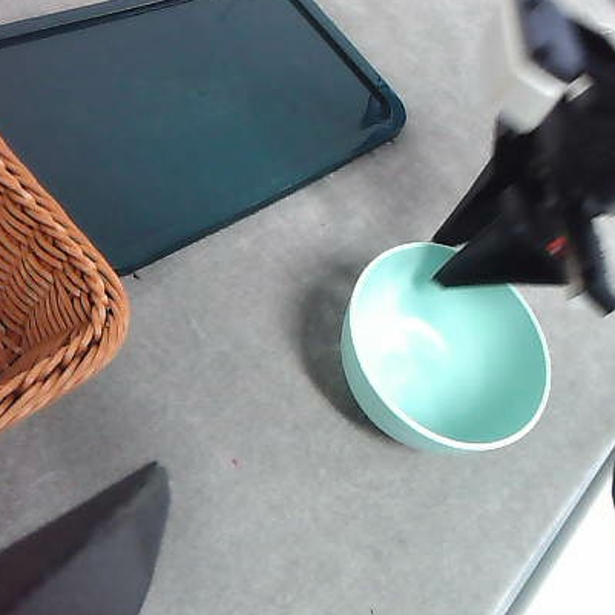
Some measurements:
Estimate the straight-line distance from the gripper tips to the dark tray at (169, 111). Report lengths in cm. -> 35.8 cm.
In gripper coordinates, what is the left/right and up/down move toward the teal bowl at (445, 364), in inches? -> Right by 1.2 in, down by 4.2 in.
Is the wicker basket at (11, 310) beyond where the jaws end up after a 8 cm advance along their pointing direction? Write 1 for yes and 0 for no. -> 1
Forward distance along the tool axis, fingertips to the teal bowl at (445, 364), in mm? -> 277 mm.
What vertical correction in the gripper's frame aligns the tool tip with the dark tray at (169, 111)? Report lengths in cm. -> Up by 3.7 cm.
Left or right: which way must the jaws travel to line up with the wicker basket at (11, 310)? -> Left.
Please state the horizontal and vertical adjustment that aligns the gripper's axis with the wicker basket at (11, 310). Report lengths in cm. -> Left by 16.9 cm, down by 3.7 cm.
